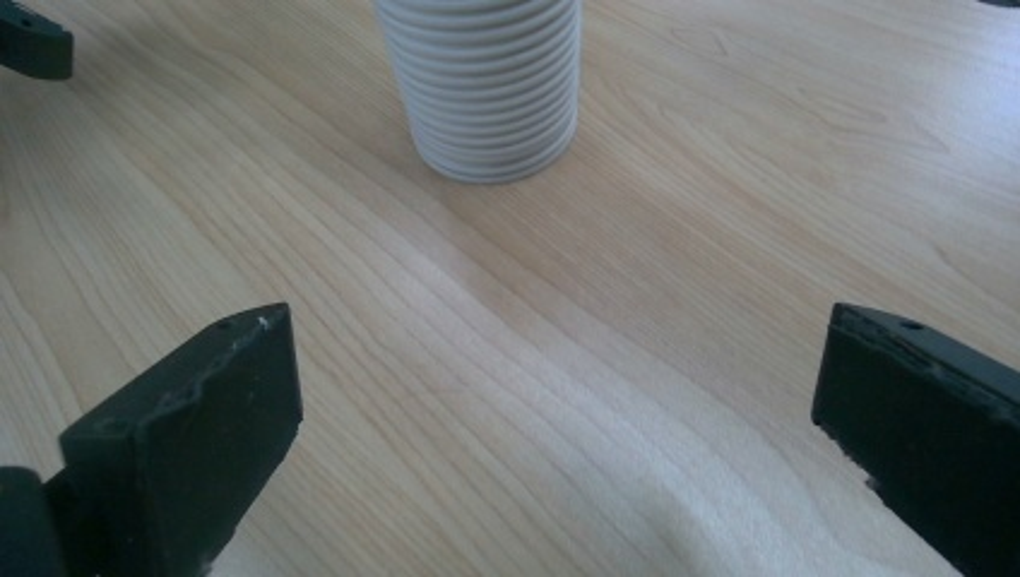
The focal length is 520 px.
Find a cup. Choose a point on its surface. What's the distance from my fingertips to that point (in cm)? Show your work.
Where the fingertips would meet: pixel (550, 318), depth ≈ 11.2 cm
Cup: pixel (482, 54), depth ≈ 16.3 cm
Forward = object depth - fingertip depth = 16.3 - 11.2 = 5.1 cm
Right of the fingertips ≈ -1.7 cm
Down from the fingertips ≈ -8.0 cm
Total distance = √(forward² + right² + down²) = √(5.1² + (-1.7)² + (-8.0)²) = 9.6 cm
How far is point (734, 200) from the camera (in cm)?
19.9
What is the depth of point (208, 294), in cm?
19.8
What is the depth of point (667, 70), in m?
0.243
